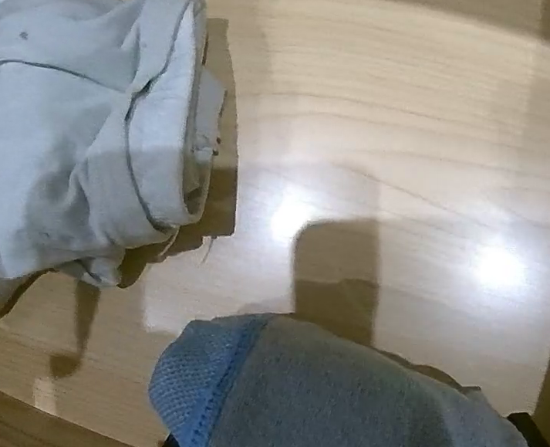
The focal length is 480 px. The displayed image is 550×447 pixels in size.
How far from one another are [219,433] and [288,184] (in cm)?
7.7

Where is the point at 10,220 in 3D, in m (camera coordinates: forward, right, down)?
(0.112, -0.070, -0.003)

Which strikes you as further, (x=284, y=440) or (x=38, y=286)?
(x=38, y=286)

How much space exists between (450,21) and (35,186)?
5.07 inches

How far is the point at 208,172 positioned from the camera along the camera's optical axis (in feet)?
0.439

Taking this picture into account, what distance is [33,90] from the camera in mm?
115

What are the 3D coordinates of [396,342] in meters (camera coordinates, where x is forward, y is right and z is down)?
(0.130, 0.035, 0.034)

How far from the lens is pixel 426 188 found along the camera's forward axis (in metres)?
0.132

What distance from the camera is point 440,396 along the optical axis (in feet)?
0.287

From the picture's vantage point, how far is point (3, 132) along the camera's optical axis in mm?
115

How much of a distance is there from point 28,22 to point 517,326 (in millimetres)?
170

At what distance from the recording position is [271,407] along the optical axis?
0.085 meters

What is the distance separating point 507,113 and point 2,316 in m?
0.186

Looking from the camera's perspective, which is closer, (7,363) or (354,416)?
(354,416)

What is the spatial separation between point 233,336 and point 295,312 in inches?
1.68

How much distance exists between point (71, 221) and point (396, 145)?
92 mm

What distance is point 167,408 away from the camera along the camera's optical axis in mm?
89

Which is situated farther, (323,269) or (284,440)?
(323,269)

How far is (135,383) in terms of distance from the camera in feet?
0.473

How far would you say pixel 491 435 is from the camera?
0.081 meters

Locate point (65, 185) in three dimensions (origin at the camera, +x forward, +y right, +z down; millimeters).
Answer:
(114, -54, -11)
